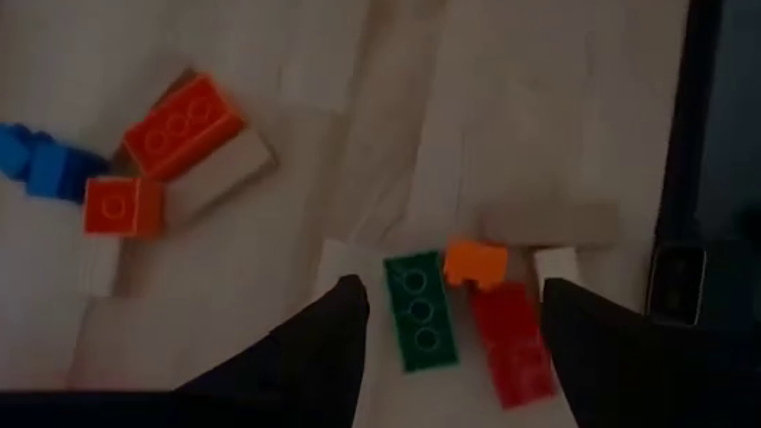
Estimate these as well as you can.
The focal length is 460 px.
(1) With only leftward moves allowed in the camera's view, which of the orange brick at (194, 120) or the green brick at (420, 308) should be moved to close the gap between them? Return JSON.
Solution: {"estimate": "the green brick"}
(2) Does nudging the green brick at (420, 308) toward the right edge of the picture mean closing in on the orange brick at (194, 120) sideways? Return JSON.
Solution: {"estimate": "no"}
(3) If a vertical line through the gripper splits the frame and I delete the piece lacking the blue brick at (2, 146), is it the left or right piece that gets deleted? Return JSON.
Solution: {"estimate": "right"}
(4) To separate the blue brick at (2, 146) from the wooden block at (240, 160) by inserting the gripper between them, on which side of the wooden block at (240, 160) does it enter in the image, left or right? Return JSON.
Solution: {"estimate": "left"}
